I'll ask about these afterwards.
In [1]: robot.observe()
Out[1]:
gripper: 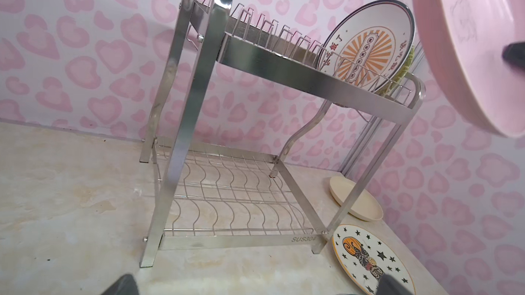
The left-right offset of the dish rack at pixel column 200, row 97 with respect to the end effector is 2.3 inches to the left.
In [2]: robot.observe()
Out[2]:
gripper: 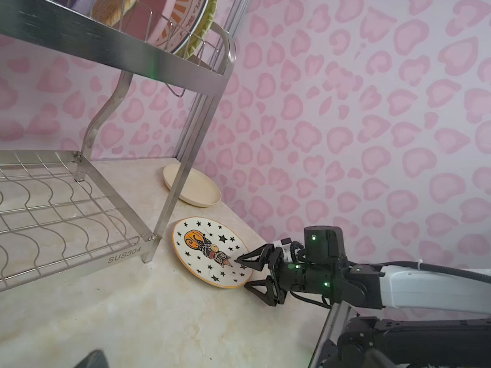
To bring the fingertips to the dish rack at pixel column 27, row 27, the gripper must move 5.6 inches to the left, 4.5 inches up and 6.5 inches forward.
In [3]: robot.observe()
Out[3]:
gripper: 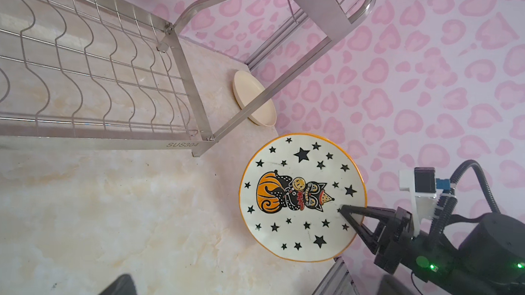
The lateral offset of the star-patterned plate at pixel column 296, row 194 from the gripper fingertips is 3.2 inches to the right.
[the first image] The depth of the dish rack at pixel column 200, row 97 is 11.6 inches.
